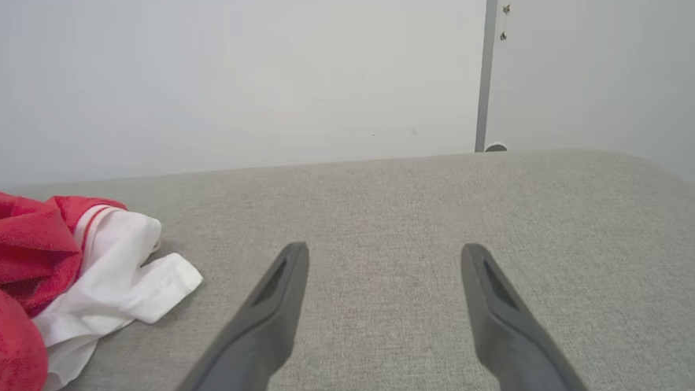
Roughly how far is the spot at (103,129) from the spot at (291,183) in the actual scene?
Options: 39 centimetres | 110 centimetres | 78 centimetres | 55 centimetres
39 centimetres
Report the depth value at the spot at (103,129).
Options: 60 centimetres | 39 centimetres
60 centimetres
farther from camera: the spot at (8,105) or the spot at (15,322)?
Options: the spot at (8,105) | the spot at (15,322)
the spot at (8,105)
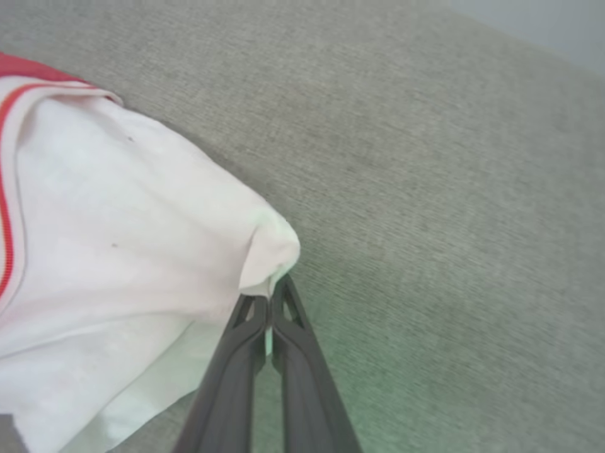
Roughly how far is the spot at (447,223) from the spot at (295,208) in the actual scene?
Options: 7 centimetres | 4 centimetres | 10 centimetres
7 centimetres
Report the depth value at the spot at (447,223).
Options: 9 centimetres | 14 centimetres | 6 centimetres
14 centimetres
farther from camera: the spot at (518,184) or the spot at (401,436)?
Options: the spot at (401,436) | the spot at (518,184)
the spot at (518,184)
